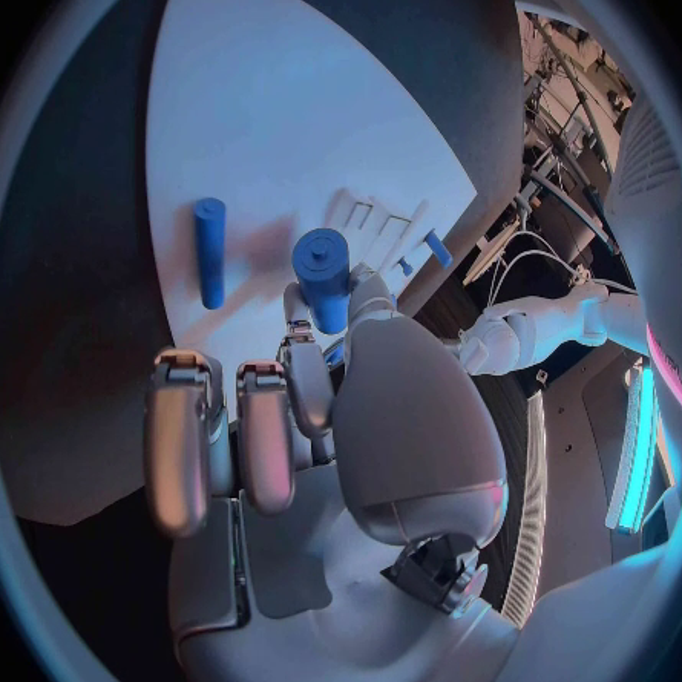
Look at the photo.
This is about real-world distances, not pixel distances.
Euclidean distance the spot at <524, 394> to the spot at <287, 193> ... 315.8 cm
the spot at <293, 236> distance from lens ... 12.9 cm
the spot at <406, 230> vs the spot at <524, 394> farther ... the spot at <524, 394>
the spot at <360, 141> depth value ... 10.2 cm
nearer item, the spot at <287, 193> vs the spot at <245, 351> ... the spot at <287, 193>
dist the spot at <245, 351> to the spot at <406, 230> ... 19.8 cm
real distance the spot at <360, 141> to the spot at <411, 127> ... 4.5 cm
